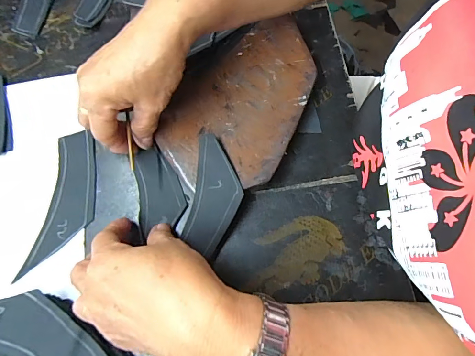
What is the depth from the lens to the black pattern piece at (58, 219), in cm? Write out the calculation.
Opposite edges: (71, 134), (25, 275)
True size across the view ≈ 13.9 cm
Size in the image = sqrt((71 - 25)^2 + (275 - 134)^2) = 148 px
Focal length ≈ 340 px
Depth = focal length * true size / size in the image = 340 * 13.9 / 148 = 31.9 cm
